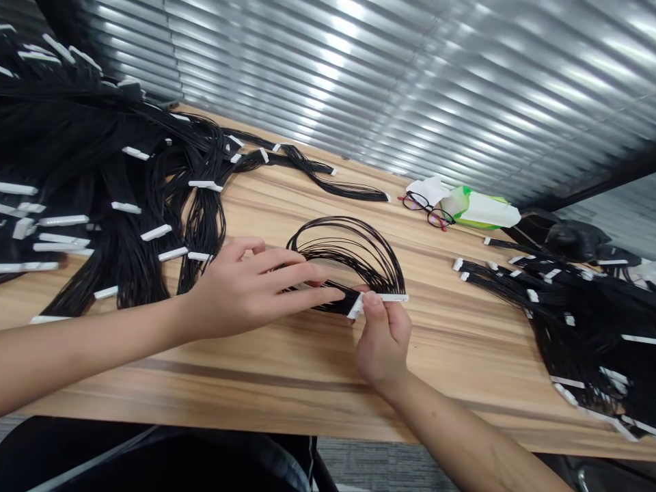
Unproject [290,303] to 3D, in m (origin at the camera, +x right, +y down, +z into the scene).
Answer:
(-0.026, 0.051, 0.144)

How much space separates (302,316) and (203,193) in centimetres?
26.0

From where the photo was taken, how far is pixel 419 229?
444mm

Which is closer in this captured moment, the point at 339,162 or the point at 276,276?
the point at 276,276

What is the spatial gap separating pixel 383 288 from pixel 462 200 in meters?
0.40

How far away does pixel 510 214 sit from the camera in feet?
1.61

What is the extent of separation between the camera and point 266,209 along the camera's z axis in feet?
1.10

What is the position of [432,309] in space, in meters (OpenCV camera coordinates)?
(0.157, 0.127, 0.341)

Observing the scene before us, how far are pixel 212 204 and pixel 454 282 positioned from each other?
42.0 cm

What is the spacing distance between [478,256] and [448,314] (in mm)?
203

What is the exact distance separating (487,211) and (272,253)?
53.2 cm

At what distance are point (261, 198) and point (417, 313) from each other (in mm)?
335

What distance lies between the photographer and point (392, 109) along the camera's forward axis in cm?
294.8

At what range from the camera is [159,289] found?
212mm

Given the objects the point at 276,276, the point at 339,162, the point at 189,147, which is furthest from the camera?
the point at 339,162

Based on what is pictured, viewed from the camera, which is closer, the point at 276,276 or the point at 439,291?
the point at 276,276

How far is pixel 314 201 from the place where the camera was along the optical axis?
0.38 metres

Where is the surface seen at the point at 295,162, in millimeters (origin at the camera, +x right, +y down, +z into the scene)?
(-66, -217, 417)

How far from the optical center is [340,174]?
44.8 centimetres

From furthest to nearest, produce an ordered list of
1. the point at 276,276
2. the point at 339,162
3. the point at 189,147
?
1. the point at 339,162
2. the point at 189,147
3. the point at 276,276

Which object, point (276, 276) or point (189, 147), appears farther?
point (189, 147)

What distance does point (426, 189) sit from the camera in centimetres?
48.1

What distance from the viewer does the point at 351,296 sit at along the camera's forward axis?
0.20 meters
